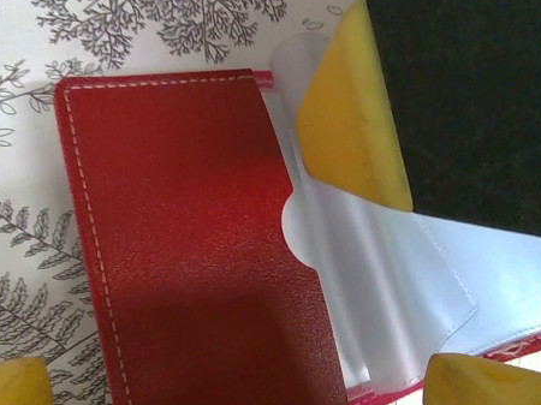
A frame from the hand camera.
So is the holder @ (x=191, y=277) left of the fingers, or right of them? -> Left for the holder @ (x=191, y=277).
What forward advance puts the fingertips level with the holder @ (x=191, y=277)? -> 33 mm more.
